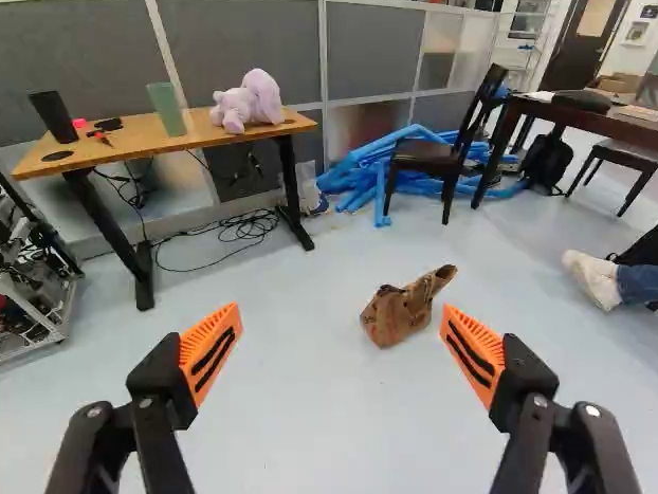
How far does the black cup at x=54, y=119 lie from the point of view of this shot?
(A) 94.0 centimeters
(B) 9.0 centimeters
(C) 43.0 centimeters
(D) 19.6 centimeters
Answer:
A
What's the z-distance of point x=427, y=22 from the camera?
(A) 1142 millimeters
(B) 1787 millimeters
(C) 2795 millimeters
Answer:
B
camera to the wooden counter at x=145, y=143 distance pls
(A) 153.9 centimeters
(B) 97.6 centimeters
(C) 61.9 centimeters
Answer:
B
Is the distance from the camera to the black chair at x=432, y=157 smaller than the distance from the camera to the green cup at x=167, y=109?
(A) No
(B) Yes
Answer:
A
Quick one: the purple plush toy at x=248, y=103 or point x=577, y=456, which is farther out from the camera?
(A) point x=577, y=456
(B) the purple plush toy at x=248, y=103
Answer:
B
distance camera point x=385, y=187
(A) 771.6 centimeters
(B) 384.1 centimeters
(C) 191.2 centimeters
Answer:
C
